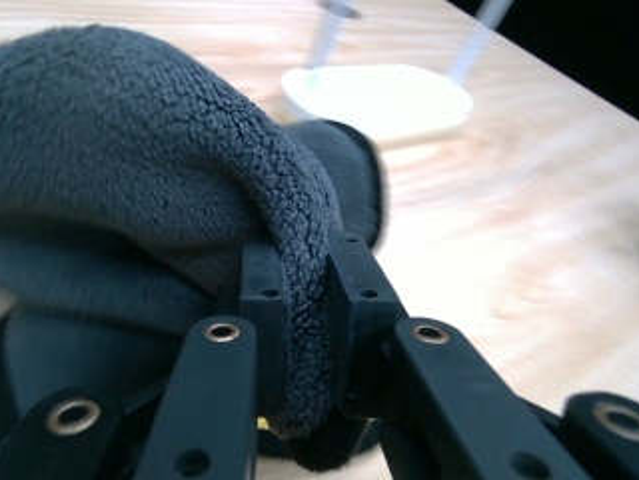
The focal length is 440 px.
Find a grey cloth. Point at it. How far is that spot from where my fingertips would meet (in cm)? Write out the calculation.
Where the fingertips would meet: pixel (294, 269), depth ≈ 11.4 cm
Grey cloth: pixel (102, 171), depth ≈ 9.2 cm
Ahead = object depth - fingertip depth = 9.2 - 11.4 = -2.2 cm
Right of the fingertips ≈ -4.3 cm
Down from the fingertips ≈ -2.2 cm
Distance = sqrt(ahead^2 + right^2 + down^2) = sqrt((-2.2)^2 + (-4.3)^2 + (-2.2)^2) = 5.3 cm
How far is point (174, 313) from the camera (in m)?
0.111
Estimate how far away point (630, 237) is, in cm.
32.1
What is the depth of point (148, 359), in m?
0.116
